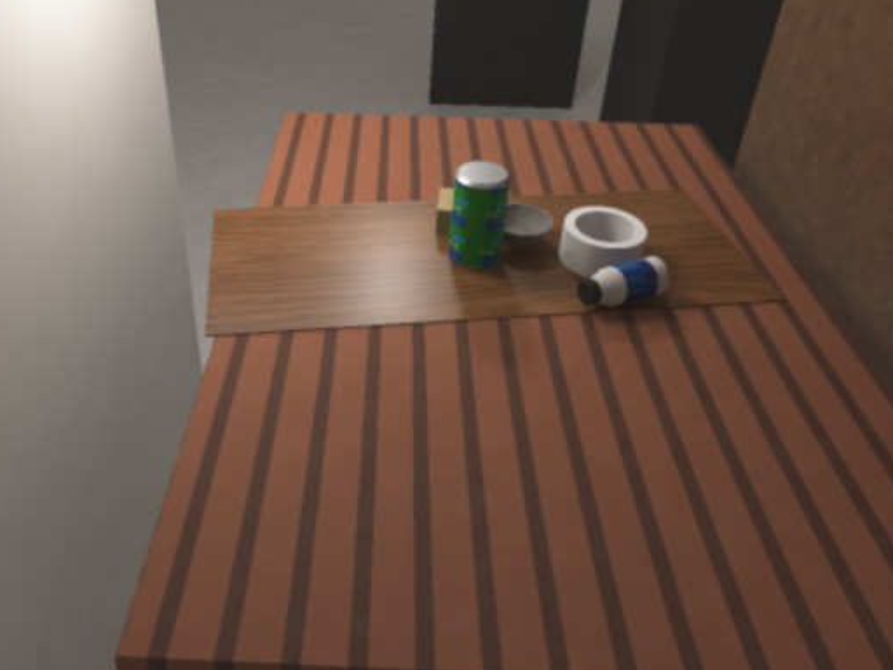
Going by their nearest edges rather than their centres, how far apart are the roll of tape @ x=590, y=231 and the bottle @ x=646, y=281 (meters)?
0.009m
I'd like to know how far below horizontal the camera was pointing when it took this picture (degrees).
39 deg
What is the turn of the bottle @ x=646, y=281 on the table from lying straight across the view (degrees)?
27 deg
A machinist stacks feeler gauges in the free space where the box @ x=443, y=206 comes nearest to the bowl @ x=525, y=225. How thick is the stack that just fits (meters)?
0.049m
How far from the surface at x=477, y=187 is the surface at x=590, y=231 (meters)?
0.207m
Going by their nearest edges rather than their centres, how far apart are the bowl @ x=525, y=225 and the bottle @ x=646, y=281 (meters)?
0.099m
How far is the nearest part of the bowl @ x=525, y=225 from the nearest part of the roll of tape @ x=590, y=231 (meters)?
0.016m
